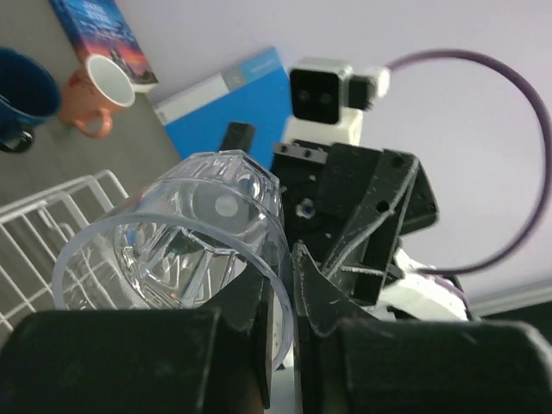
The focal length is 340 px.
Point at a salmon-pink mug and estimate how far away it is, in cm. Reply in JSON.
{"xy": [98, 90], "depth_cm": 47.7}
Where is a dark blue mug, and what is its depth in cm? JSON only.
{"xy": [29, 90], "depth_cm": 43.8}
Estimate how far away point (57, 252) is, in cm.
44.0
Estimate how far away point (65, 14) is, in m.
0.593
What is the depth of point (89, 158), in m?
0.545
